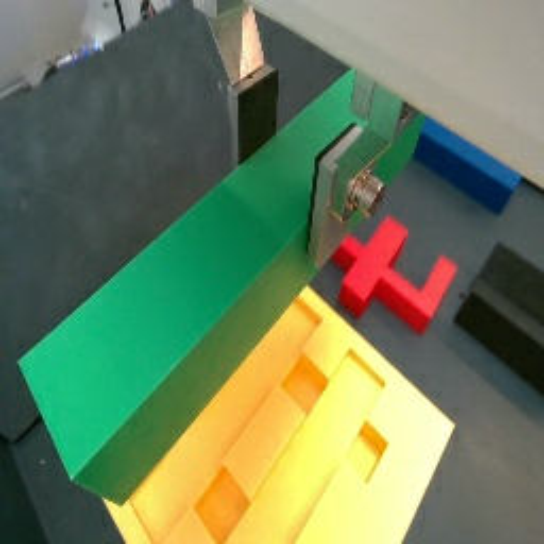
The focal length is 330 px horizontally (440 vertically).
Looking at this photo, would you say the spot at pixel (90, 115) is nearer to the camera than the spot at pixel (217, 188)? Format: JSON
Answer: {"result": false}
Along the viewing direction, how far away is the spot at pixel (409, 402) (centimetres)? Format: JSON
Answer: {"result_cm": 29}
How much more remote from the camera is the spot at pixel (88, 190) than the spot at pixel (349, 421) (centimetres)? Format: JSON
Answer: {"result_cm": 6}
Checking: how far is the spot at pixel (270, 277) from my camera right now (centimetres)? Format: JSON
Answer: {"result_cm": 12}
